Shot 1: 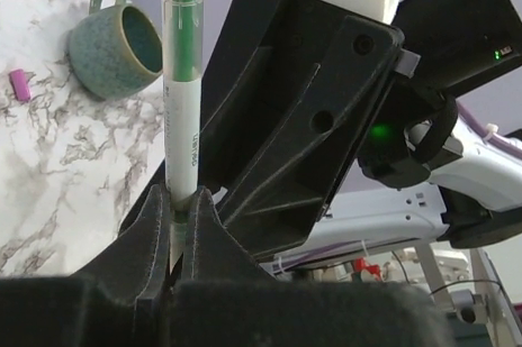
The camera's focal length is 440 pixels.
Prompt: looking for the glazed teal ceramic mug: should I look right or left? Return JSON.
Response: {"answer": "left"}

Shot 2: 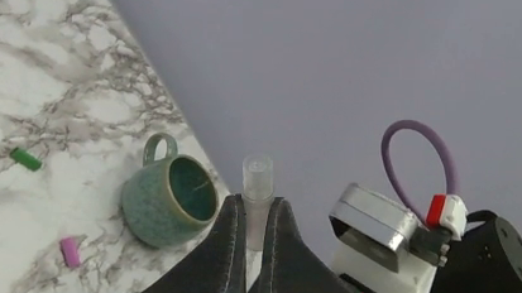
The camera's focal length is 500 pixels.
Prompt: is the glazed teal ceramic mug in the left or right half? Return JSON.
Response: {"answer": "left"}

